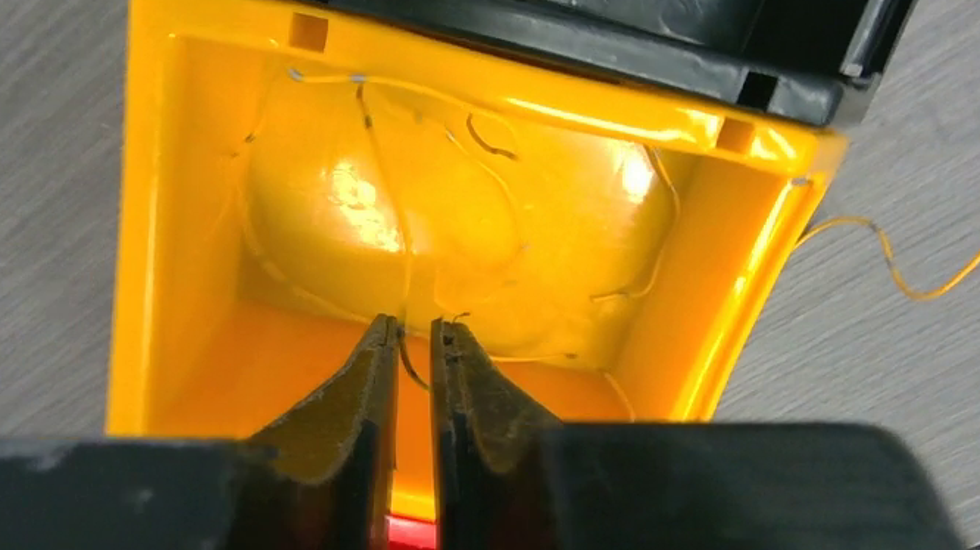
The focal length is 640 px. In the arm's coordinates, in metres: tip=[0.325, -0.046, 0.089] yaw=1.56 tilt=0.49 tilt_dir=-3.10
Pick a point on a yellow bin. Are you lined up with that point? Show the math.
Yellow bin: at (375, 171)
Going straight down, the gripper lands at: (428, 223)
Error right in the image ≈ -0.017 m
Error up in the image ≈ 0.019 m
Image right, in the arm's axes = (cos(yaw), sin(yaw)) = (cos(1.56), sin(1.56)) = (0.011, 1.000)
Image up, in the arm's axes = (-sin(yaw), cos(yaw)) = (-1.000, 0.011)
Move = error right * image right + error up * image up = -0.017 * (0.011, 1.000) + 0.019 * (-1.000, 0.011) = (-0.019, -0.017) m
New position = tip + move = (0.325, -0.046) + (-0.019, -0.017) = (0.306, -0.063) m
Length of the move = sqrt((-0.019)^2 + (-0.017)^2) = 0.025 m
Lined up (within 0.02 m)? 0.025 >= 0.02, so no
